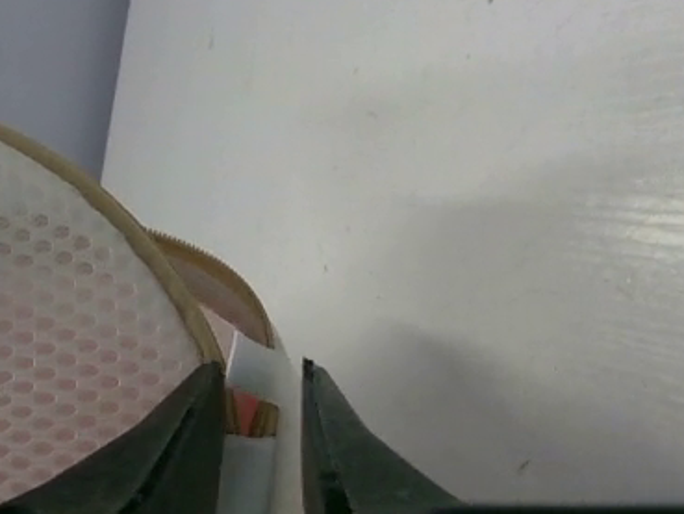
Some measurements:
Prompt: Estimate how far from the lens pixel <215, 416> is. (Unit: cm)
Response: 14 cm

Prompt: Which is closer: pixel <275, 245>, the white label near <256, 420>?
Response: the white label near <256, 420>

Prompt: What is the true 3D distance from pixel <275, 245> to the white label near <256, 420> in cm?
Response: 26 cm

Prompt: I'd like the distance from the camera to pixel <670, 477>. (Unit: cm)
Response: 21 cm

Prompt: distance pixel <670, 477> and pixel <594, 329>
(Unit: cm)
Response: 5 cm

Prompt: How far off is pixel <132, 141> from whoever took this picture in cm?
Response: 64 cm

